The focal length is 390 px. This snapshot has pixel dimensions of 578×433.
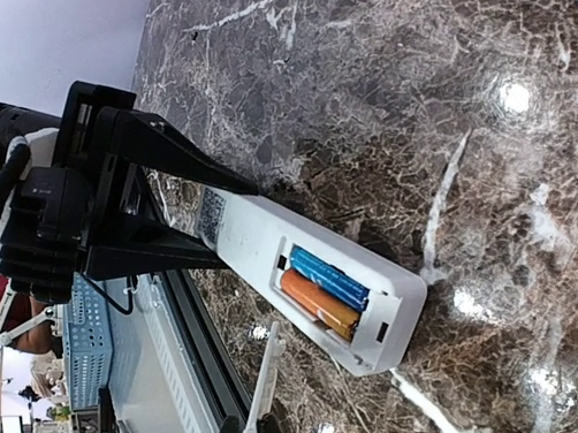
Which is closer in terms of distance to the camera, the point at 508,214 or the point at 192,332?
the point at 508,214

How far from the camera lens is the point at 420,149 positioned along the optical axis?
13.0 centimetres

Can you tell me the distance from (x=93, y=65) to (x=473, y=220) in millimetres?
670

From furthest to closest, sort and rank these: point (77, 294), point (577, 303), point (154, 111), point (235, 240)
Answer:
point (77, 294), point (154, 111), point (235, 240), point (577, 303)

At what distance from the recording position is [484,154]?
0.357 feet

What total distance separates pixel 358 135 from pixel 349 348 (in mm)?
83

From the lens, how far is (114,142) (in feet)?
0.543

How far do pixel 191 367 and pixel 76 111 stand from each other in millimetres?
223

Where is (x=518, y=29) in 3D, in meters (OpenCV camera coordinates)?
(0.070, -0.056, 0.096)

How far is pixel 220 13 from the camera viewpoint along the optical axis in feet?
0.944

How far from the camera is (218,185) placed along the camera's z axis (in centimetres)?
19.0

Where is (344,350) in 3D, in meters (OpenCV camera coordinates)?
(0.019, 0.045, 0.128)

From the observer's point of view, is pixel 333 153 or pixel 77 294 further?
pixel 77 294

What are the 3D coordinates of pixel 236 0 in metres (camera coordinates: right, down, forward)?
(-0.036, -0.161, 0.262)

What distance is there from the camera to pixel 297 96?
0.636ft

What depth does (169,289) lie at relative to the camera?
13.99 inches

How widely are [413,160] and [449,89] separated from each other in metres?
0.028

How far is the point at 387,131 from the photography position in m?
0.143

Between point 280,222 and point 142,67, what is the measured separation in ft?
1.600

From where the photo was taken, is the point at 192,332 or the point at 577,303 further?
the point at 192,332

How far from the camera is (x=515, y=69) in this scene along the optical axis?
0.324 feet

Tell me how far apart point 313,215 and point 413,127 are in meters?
0.065

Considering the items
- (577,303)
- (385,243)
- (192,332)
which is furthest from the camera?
(192,332)
